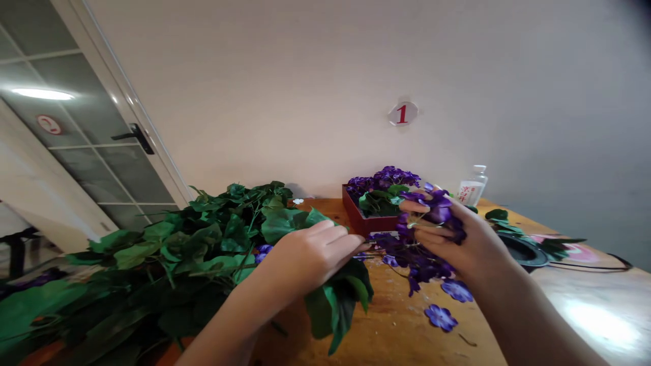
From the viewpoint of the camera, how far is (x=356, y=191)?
24.17 inches

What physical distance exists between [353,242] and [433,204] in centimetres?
10.4

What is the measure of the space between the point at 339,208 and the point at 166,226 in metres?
0.53

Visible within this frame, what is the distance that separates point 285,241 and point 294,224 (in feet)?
0.14

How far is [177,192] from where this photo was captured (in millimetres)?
858

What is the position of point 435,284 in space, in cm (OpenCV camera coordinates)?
(22.2, 26.8, 32.0)

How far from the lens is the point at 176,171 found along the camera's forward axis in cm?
79.2

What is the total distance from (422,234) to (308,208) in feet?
1.72

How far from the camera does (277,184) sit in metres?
0.68

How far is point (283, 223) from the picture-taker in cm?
20.5

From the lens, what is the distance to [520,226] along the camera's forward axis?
1.667 ft

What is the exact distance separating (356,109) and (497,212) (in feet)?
2.22

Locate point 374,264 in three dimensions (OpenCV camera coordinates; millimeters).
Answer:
(118, 252, 376)

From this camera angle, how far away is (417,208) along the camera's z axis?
0.18 metres

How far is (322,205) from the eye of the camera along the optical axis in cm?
69.7

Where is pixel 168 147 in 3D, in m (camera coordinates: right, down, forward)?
(-0.711, -0.220, 0.726)

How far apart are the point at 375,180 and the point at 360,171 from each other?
0.360 feet

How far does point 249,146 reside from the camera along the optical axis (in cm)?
67.2
